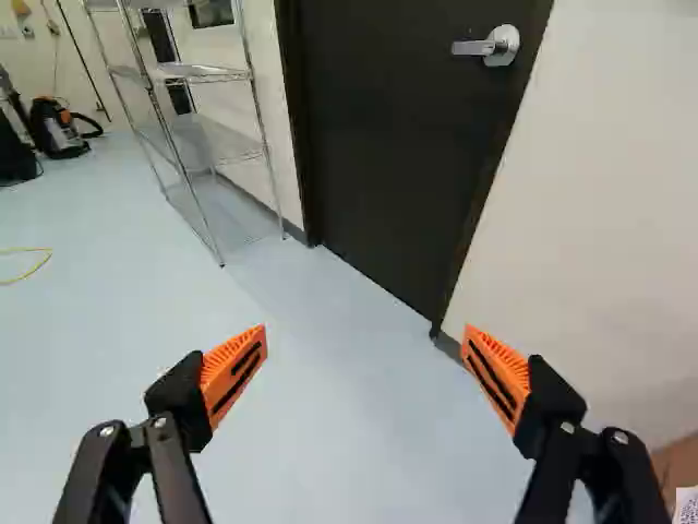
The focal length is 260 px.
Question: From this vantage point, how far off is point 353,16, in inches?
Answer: Approximately 31.2 inches.

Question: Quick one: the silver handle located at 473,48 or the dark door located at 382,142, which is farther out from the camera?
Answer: The dark door is the farther one.

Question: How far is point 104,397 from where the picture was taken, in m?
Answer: That's 0.905 metres.

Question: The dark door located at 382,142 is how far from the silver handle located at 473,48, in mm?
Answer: About 389 millimetres, straight-line.

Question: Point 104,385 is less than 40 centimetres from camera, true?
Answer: no

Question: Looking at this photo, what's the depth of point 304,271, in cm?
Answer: The depth is 140.5 centimetres.

